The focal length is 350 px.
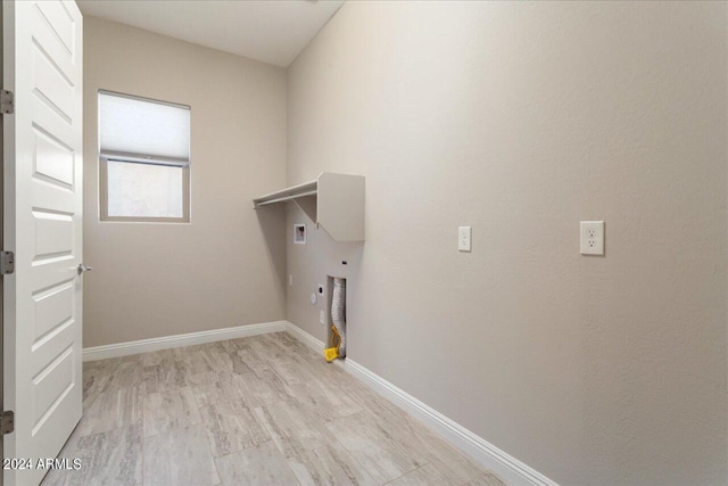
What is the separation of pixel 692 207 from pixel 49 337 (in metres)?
2.45

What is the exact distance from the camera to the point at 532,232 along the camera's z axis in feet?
4.50

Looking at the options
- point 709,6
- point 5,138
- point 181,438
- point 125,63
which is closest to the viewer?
point 709,6

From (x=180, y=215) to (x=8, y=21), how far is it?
2.14m

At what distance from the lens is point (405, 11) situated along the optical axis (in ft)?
6.57

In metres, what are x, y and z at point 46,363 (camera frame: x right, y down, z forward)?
(-1.38, 0.52, 1.50)

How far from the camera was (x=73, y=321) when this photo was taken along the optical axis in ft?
5.95

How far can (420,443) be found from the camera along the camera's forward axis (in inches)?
68.1

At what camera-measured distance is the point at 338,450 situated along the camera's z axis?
168 centimetres

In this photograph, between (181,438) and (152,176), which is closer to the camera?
(181,438)

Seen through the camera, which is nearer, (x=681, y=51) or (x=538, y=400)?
(x=681, y=51)

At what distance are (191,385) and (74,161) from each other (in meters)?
1.57

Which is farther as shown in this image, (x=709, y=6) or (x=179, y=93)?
(x=179, y=93)

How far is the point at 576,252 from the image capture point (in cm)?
123

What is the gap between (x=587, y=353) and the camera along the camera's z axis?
1.21 meters

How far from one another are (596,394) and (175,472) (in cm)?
173

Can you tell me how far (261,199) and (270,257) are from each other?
0.63 m

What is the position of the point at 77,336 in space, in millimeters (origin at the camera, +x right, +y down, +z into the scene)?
(-1571, 512, 1896)

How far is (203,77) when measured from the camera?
3242 millimetres

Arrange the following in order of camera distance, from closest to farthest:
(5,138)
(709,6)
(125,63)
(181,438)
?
(709,6), (5,138), (181,438), (125,63)

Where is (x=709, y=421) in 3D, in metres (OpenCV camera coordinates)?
(0.95, 0.49, 0.95)

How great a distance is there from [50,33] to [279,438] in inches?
85.2

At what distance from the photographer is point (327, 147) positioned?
2.86 m
